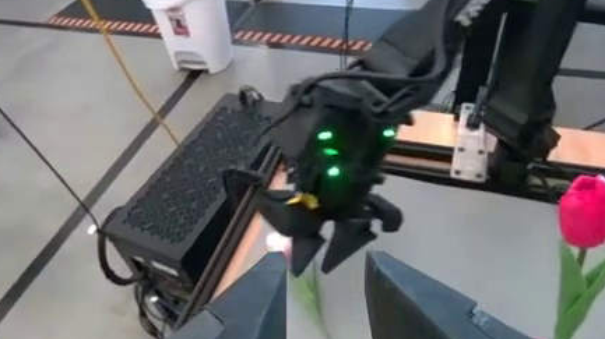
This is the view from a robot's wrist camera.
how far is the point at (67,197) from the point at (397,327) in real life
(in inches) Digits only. 85.1
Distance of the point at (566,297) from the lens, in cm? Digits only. 31.1
